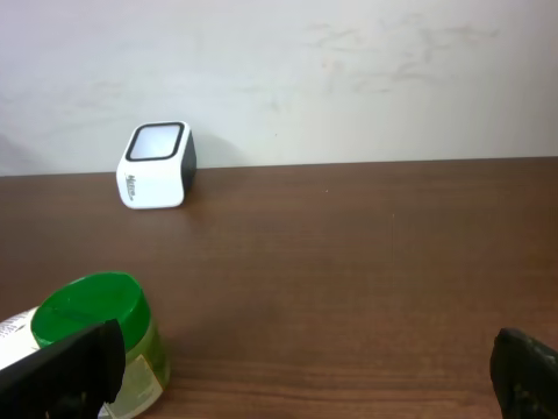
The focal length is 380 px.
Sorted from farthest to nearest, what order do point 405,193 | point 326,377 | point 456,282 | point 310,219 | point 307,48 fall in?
1. point 307,48
2. point 405,193
3. point 310,219
4. point 456,282
5. point 326,377

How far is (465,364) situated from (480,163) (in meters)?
0.398

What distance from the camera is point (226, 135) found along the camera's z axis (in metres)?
0.631

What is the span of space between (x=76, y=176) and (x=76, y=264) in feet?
0.968

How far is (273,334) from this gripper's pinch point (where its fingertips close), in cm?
23.8

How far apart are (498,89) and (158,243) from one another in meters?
0.526

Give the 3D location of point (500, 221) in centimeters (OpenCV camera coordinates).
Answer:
(26.3, 1.5, 43.1)

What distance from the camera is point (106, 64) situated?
0.595 meters

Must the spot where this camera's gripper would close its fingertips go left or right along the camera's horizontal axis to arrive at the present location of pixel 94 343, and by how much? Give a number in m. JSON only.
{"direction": "left", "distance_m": 0.047}

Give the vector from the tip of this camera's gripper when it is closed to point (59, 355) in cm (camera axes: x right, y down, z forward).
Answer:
(-4.9, -0.5, -1.7)

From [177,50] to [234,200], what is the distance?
0.800ft

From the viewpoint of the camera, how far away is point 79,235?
1.642 ft

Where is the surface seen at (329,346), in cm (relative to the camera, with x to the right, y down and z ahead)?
(4.1, 11.1, 30.4)

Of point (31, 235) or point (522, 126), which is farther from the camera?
point (522, 126)

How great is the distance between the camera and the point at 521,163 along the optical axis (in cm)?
56.4

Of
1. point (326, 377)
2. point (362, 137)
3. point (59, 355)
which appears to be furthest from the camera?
point (362, 137)

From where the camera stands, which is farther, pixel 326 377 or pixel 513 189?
pixel 513 189

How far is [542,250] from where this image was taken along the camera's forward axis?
1.246 ft

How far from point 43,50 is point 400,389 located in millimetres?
673

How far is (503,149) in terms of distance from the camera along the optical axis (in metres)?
0.584

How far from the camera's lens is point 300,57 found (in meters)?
0.554

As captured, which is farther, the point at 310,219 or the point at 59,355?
the point at 310,219

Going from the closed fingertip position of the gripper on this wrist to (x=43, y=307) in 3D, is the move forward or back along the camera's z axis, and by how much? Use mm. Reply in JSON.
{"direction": "forward", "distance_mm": 153}

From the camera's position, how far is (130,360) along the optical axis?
0.233 metres

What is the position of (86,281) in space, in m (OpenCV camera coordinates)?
(-0.133, 0.049, 0.267)

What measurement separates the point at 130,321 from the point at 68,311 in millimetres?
43

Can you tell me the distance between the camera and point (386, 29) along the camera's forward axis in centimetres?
52.1
